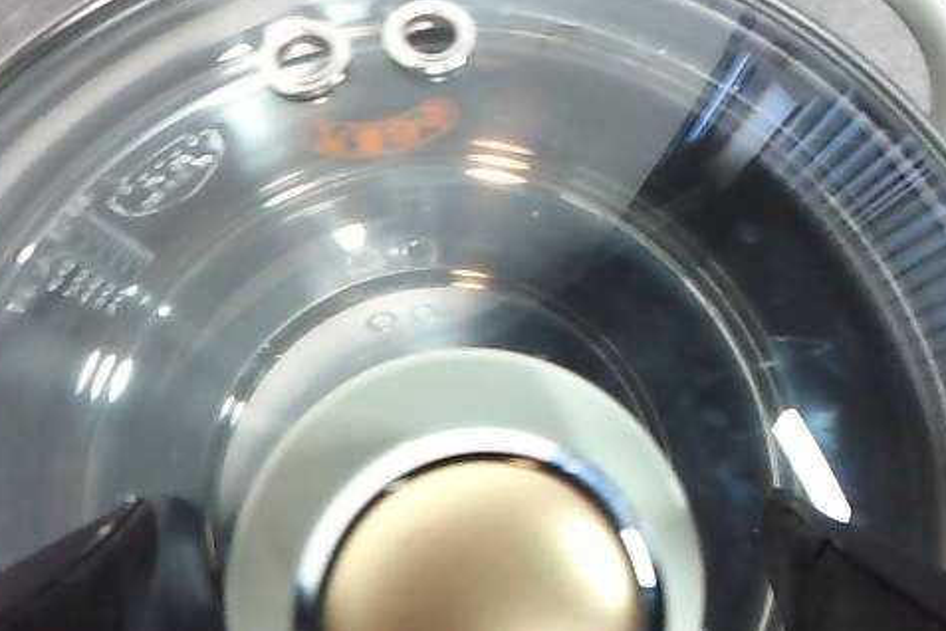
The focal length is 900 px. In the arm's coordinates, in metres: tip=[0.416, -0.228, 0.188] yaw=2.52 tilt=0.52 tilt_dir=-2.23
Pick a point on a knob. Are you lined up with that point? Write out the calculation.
Knob: pixel (476, 602)
Where the gripper would land: (460, 524)
Error right in the image ≈ 0.002 m
Error up in the image ≈ -0.008 m
Image right, in the arm's axes = (cos(yaw), sin(yaw)) = (cos(2.52), sin(2.52)) = (-0.813, 0.582)
Image up, in the arm's axes = (-sin(yaw), cos(yaw)) = (-0.582, -0.813)
Move = error right × image right + error up × image up = 0.002 × (-0.813, 0.582) + (-0.008) × (-0.582, -0.813) = (0.003, 0.008) m
Target = tip + move = (0.416, -0.228) + (0.003, 0.008) = (0.419, -0.220) m
Length of the move = √(0.003² + 0.008²) = 0.009 m
Lined up (within 0.02 m)? 0.009 < 0.02, so yes
